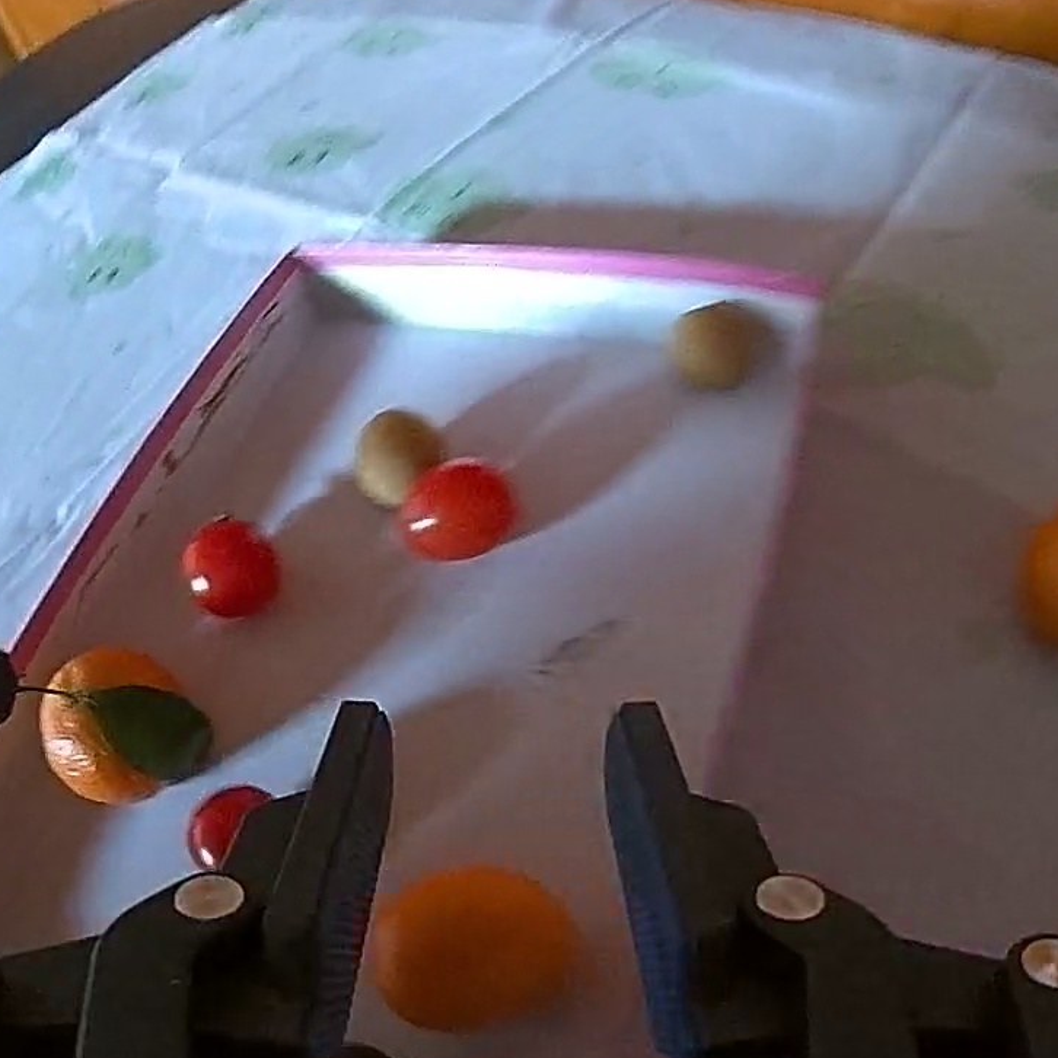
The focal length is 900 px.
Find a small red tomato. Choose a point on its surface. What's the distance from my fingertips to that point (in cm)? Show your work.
Where the fingertips would meet: at (504, 735), depth ≈ 12.9 cm
Small red tomato: at (455, 513), depth ≈ 22.7 cm
Ahead = object depth − fingertip depth = 22.7 − 12.9 = 9.8 cm
Right of the fingertips ≈ -1.2 cm
Down from the fingertips ≈ -3.0 cm
Straight-line distance = √(ahead² + right² + down²) = √(9.8² + (-1.2)² + (-3.0)²) = 10.3 cm
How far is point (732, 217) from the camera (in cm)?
30.6
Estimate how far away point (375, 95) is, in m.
0.437
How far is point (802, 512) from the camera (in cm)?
22.7
